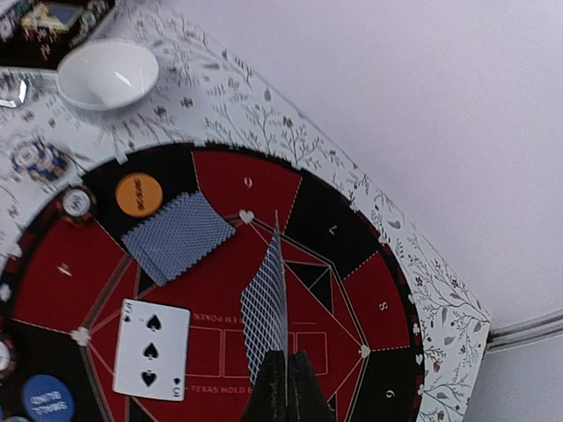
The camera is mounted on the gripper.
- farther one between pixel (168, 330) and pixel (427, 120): Pixel (427, 120)
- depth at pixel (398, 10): 27 centimetres
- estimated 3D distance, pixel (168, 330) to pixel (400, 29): 40 centimetres
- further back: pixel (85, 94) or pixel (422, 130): Pixel (422, 130)
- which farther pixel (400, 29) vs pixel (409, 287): Pixel (409, 287)
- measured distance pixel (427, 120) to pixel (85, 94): 41 centimetres
